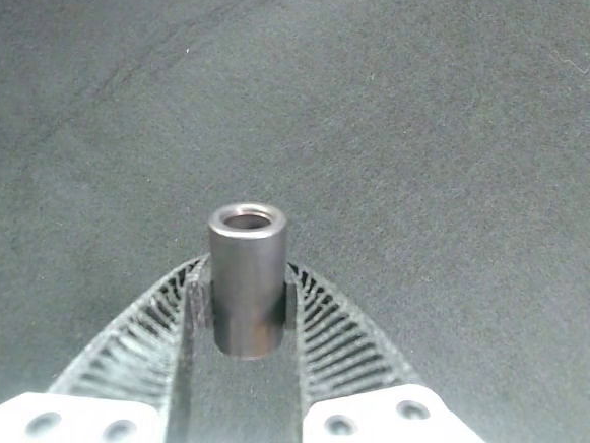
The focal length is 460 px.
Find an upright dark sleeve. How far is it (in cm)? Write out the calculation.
Location: (247, 292)
Endpoints: (211, 280), (284, 280)
Size in the image = 284 - 211 = 73 px
Physical size ≈ 1.9 cm
Depth = focal length * physical size / size in the image = 460 * 1.9 / 73 = 12.0 cm
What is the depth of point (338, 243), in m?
0.215
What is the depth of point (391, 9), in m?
0.260
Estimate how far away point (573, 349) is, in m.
0.203
